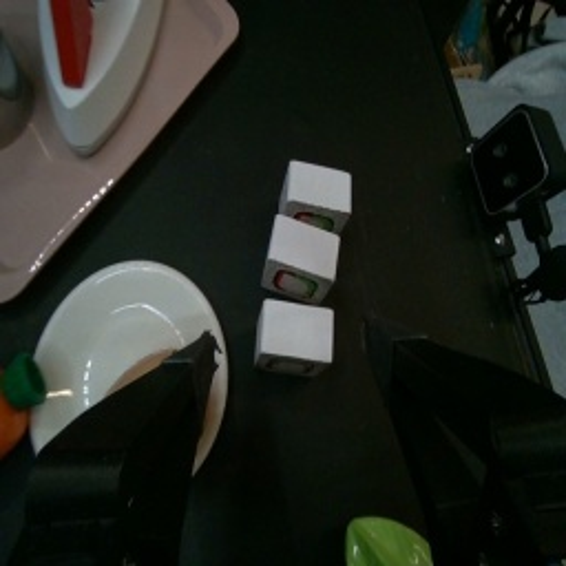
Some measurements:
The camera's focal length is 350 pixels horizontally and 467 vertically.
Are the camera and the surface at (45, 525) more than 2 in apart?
Yes
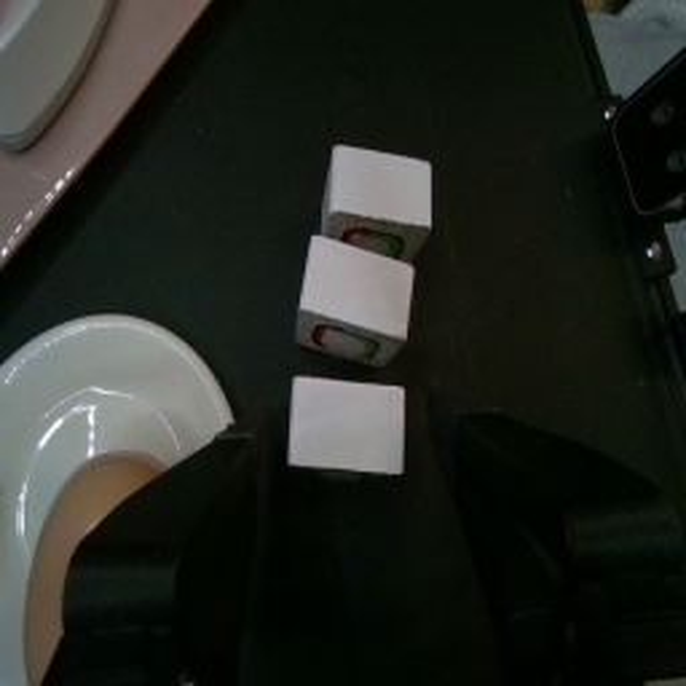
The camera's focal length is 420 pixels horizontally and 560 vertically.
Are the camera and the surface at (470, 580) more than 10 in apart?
No
